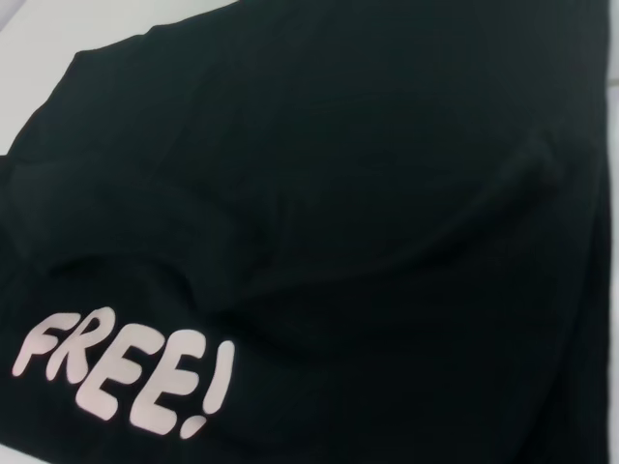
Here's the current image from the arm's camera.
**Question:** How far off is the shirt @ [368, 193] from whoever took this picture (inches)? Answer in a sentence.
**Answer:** The depth of the shirt @ [368, 193] is 12.8 inches.

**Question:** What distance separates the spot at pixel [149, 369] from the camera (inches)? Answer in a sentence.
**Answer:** From the lens, the spot at pixel [149, 369] is about 12.4 inches away.

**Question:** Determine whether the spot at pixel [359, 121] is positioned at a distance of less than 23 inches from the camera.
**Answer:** yes

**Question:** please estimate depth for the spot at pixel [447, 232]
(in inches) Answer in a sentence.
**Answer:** The spot at pixel [447, 232] appears at a camera distance of 11.0 inches.

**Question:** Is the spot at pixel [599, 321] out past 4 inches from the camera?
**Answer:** yes

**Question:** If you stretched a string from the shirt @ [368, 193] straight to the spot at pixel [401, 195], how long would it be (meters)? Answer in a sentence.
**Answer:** The distance of the shirt @ [368, 193] from the spot at pixel [401, 195] is about 0.021 meters.

